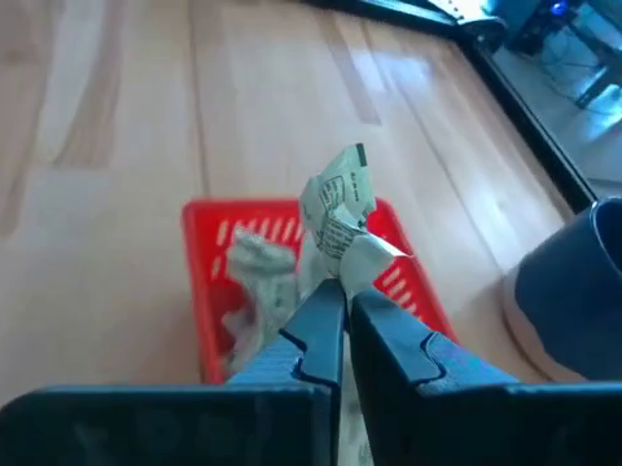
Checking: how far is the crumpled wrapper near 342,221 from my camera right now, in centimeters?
11.2cm
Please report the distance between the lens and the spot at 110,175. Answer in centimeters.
25.3cm
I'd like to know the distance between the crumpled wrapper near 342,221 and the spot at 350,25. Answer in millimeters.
443mm
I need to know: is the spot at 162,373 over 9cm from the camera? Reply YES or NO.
YES
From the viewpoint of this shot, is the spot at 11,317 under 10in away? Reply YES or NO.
YES
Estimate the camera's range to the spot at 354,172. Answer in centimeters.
11.8cm
